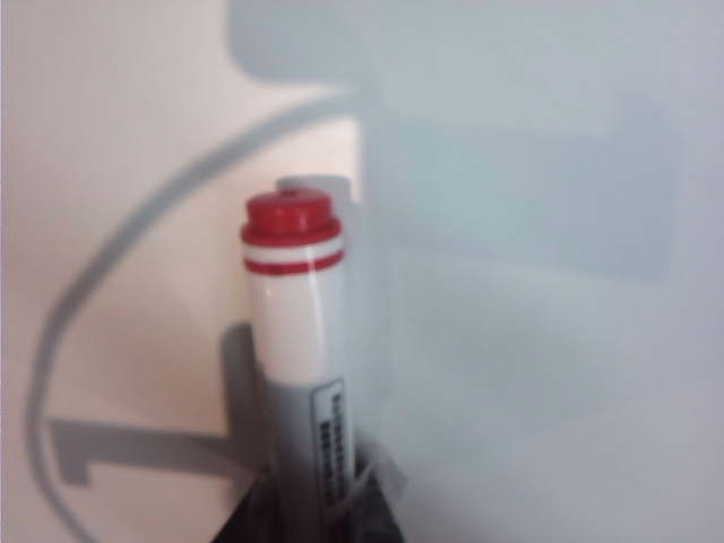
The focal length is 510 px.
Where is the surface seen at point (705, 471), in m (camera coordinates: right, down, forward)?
(0.060, 0.036, 0.092)

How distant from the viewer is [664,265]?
0.081 metres

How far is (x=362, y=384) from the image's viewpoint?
0.317 feet

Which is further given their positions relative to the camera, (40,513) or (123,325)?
(40,513)

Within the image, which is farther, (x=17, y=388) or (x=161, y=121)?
(x=17, y=388)

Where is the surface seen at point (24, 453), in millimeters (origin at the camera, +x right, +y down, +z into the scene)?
(-77, 41, 115)

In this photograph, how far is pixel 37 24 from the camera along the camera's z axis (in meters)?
0.082

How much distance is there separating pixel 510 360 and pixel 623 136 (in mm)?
40

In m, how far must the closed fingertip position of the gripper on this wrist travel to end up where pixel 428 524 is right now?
0.028

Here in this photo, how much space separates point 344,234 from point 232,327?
1.13 inches

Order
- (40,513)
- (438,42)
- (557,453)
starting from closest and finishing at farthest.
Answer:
(438,42) < (557,453) < (40,513)

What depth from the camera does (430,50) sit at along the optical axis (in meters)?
0.075

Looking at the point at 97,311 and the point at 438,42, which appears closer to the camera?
the point at 438,42

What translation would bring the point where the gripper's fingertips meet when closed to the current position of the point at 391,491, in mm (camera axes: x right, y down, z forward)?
(14, 7, 8)

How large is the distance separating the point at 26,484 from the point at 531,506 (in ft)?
0.368

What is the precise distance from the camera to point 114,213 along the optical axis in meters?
0.092

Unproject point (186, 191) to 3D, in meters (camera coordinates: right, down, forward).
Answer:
(-0.031, -0.013, 0.088)

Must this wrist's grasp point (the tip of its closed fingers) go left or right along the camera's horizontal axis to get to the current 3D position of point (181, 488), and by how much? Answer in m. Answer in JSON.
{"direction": "left", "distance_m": 0.031}

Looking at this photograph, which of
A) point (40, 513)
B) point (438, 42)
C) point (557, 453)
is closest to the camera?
point (438, 42)

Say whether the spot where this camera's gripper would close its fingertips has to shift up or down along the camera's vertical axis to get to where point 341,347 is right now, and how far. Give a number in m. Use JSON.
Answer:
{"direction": "up", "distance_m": 0.025}

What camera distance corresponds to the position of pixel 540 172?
79 mm

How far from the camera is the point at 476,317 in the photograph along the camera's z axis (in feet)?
0.291

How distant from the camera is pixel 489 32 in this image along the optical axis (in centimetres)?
7.3

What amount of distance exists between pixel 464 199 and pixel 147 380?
0.234 ft

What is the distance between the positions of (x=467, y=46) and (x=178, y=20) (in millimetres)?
44

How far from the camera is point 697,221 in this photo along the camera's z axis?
7.8cm

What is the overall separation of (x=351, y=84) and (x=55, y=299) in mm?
70
